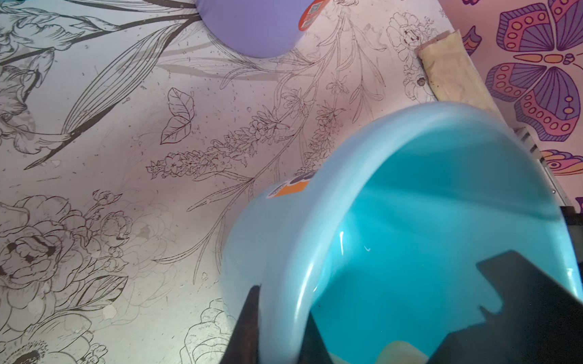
When you look at this picture and think about how far things are from the camera, which would you say is nearer, the point at (88, 49) or the point at (382, 106)?

the point at (88, 49)

What's the distance to the point at (69, 225) from the camera position? Roughly is fine. Write numbers in words.

two hundred five millimetres

I'd like the distance from the camera to the point at (196, 215). Roughly is fine. Write numbers in words.

two hundred forty-eight millimetres

Where along the depth axis is the point at (81, 80), counting from the camera? Roughly is fine. Write numbers in words.

two hundred twenty-two millimetres

How far does the point at (13, 71) lie from the point of view of this shot? Roughly is fine. Write numbers in words.

two hundred one millimetres

Estimate the camera's range to the point at (140, 160). Roughly is fine. Write numbers in words.

two hundred thirty-four millimetres

